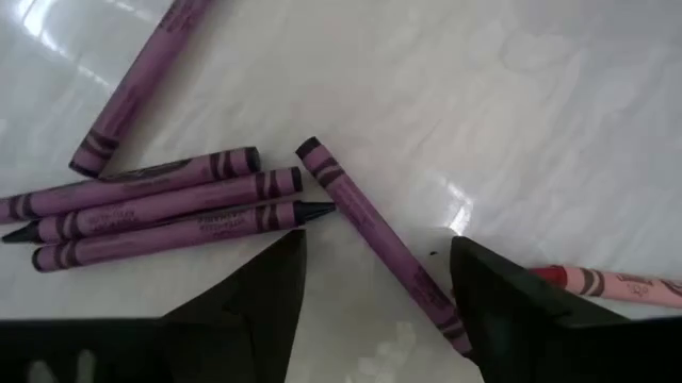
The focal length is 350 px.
If I'm looking through this camera, how far away is the purple crayon located at (378, 239)? A rough figure will do.
-> 4 inches
